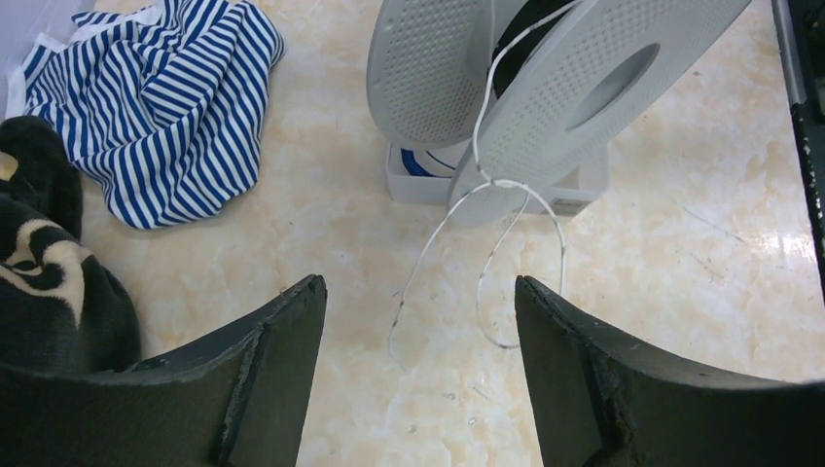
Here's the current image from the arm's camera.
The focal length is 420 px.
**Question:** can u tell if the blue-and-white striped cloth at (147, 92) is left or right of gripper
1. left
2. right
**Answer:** 1

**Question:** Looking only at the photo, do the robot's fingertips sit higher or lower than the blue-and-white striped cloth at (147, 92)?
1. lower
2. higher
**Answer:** 1

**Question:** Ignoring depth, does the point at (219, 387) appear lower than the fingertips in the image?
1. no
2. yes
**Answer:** 2

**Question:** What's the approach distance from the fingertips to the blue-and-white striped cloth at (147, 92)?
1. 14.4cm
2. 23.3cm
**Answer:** 2

